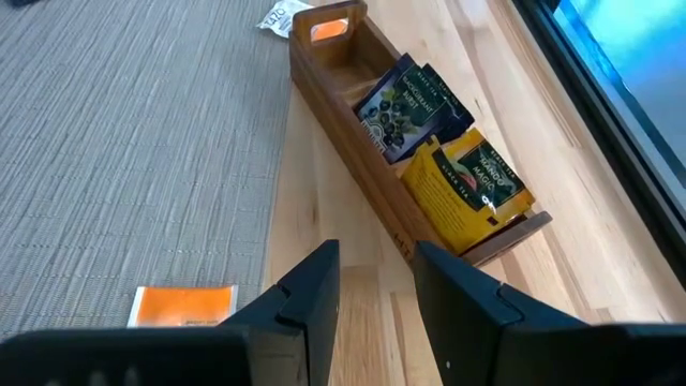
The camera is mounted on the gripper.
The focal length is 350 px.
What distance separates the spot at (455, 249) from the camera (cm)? 21.2
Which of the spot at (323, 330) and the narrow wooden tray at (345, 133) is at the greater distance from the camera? narrow wooden tray at (345, 133)
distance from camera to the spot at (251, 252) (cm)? 24.5
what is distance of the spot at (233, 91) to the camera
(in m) 0.320
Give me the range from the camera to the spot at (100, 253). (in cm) 23.2
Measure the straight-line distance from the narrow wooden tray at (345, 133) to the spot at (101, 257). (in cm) 19.0
